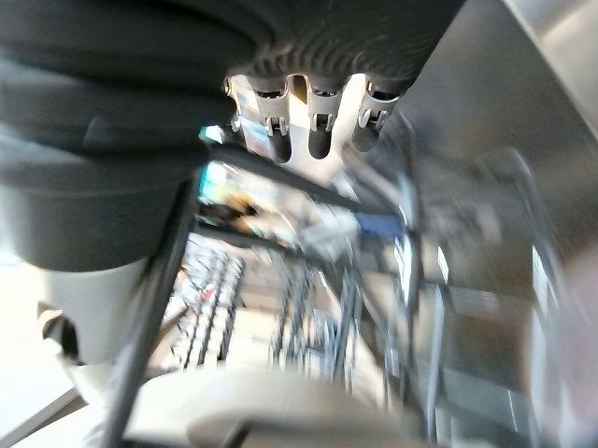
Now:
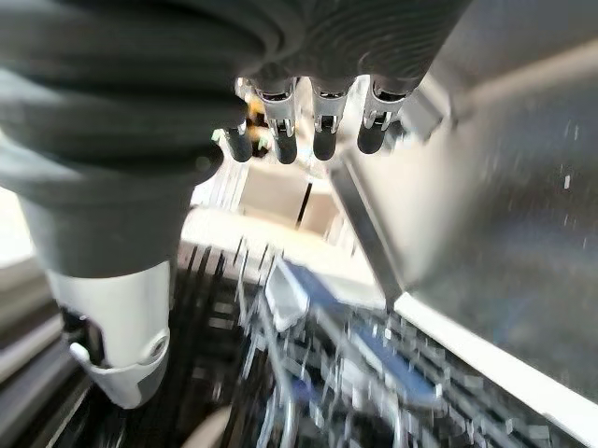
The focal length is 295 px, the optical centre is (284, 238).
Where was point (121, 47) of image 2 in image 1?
on the gripper
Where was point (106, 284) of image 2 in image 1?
on the gripper
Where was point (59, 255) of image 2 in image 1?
on the gripper
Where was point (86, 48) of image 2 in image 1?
on the gripper
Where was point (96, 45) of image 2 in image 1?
on the gripper
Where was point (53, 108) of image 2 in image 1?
on the gripper
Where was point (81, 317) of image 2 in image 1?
on the gripper
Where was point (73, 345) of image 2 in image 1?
on the gripper
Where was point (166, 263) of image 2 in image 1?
on the gripper
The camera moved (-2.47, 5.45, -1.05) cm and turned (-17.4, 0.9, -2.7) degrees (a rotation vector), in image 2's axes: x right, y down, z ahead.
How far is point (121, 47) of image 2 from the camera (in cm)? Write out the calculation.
Same point in image 1: it moves with the camera, so can't triangulate
Estimated depth ≈ 4.1 cm
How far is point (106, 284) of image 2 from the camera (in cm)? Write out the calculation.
Same point in image 1: it moves with the camera, so can't triangulate
Estimated depth ≈ 6.8 cm
